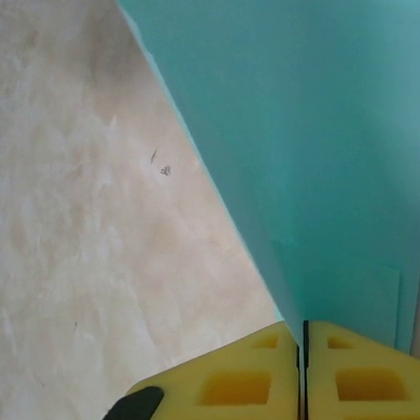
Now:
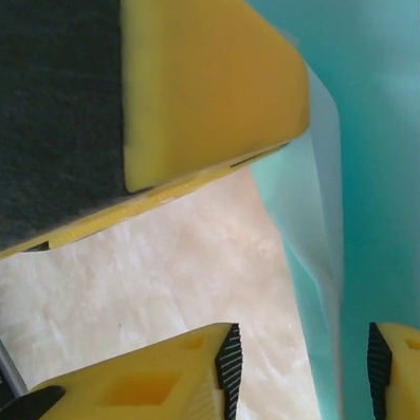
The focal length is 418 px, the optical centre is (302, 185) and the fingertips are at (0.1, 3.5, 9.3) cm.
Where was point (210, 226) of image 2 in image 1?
[189, 223]
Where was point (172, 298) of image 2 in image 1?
[138, 301]
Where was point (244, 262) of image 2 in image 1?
[223, 269]
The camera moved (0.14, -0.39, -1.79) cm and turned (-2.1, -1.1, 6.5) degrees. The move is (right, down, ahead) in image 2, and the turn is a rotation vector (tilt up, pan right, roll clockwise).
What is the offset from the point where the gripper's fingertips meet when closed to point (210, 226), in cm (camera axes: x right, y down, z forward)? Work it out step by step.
Match in image 1: (189, 223)
Lens distortion: small
Corrected for the turn = (189, 223) rotated by (2.1, 1.1, -6.5) degrees = (202, 219)
Shift in x = 202 - 210 = -8 px, too small to triangulate
Depth ~ 14.9 cm
Right of the camera = (x - centre x) * depth / focal length = (210 - 302) * 14.9 / 418 = -3.3 cm
Down from the camera = (y - centre y) * depth / focal length = (226 - 185) * 14.9 / 418 = 1.5 cm
From the fingertips = (right, down, depth) - fingertips = (-3.3, 1.5, 14.9) - (0.1, 3.5, 9.3) = (-3.4, -2.0, 5.6) cm
Between the fingers? no
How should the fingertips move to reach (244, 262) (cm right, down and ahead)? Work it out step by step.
Match in image 1: (223, 269)
Lens distortion: small
Corrected for the turn = (223, 269) rotated by (2.1, 1.1, -6.5) degrees = (241, 261)
Shift in x = 241 - 244 = -3 px, too small to triangulate
Depth ~ 13.8 cm
Right of the camera = (x - centre x) * depth / focal length = (244 - 302) * 13.8 / 418 = -1.9 cm
Down from the camera = (y - centre y) * depth / focal length = (262 - 185) * 13.8 / 418 = 2.5 cm
From the fingertips = (right, down, depth) - fingertips = (-1.9, 2.5, 13.8) - (0.1, 3.5, 9.3) = (-2.0, -1.0, 4.5) cm
Between the fingers? no
